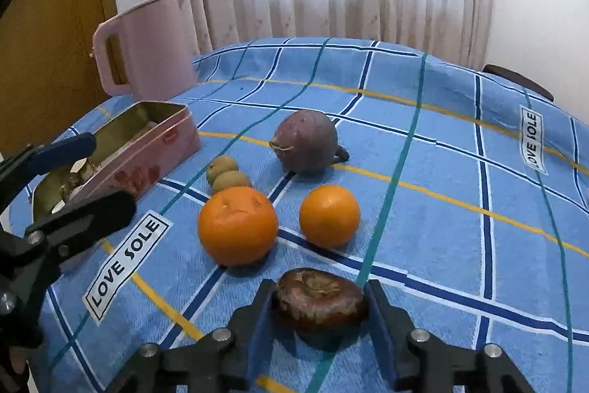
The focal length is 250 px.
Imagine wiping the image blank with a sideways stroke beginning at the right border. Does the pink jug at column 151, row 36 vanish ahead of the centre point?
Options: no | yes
no
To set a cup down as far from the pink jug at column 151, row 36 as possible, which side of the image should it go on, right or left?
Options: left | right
right
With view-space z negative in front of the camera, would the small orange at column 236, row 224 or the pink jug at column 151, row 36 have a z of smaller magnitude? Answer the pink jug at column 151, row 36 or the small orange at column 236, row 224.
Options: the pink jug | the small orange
the small orange
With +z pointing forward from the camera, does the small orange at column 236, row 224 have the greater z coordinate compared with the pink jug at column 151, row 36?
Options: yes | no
no
